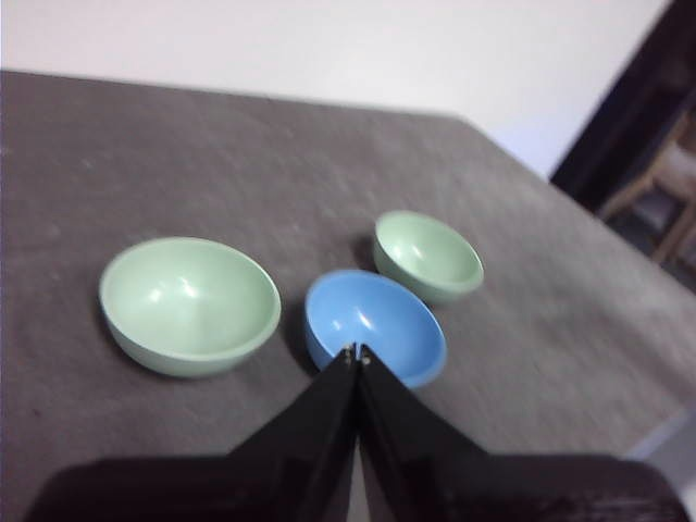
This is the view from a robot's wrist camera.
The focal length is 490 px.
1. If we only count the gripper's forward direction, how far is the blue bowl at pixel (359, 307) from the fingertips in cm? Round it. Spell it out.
thirty-five centimetres
